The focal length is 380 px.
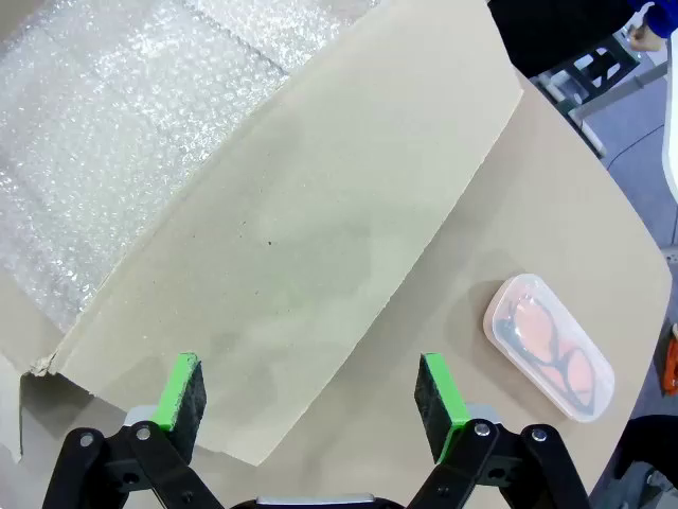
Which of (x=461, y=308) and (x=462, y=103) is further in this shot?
(x=461, y=308)

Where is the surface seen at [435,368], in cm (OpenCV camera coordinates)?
(3.2, 3.6, 12.3)

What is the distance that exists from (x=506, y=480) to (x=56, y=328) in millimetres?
212

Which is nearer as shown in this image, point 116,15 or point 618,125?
point 116,15

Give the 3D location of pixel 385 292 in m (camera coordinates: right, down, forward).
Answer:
(0.026, 0.017, 0.219)

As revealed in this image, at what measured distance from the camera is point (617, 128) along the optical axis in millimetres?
1606

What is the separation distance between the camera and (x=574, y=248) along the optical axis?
31.2cm

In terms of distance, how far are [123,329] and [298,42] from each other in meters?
0.22

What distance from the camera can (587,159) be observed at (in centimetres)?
33.3

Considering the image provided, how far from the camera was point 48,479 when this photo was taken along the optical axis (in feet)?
0.60

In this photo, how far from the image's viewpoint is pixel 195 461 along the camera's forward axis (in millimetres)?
217

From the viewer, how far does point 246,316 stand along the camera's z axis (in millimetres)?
169

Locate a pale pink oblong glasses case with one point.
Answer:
[549, 345]

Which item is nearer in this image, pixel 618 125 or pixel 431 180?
pixel 431 180

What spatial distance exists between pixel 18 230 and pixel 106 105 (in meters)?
0.10

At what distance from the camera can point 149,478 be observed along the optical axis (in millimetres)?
70

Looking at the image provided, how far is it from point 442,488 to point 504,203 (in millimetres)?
269

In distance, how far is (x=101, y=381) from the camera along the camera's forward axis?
0.13m
